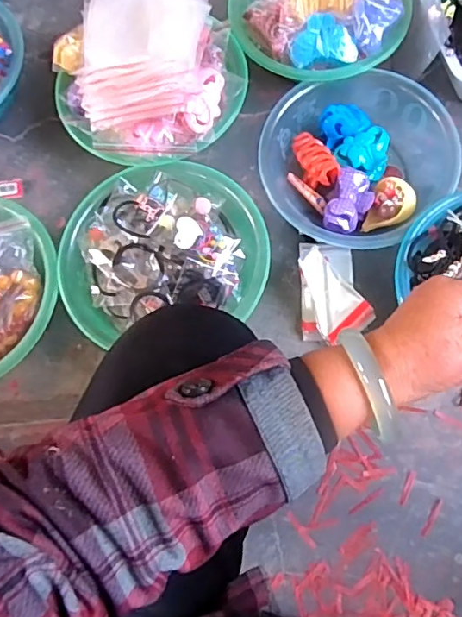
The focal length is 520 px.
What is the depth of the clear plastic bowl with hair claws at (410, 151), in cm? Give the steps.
Opposite edges: (256, 160), (461, 160)
Actual size ≈ 26.1 cm
Size in the image = 461 − 256 = 205 px
Distance = focal length × actual size ÷ size in the image = 520 × 26.1 ÷ 205 = 66.2 cm
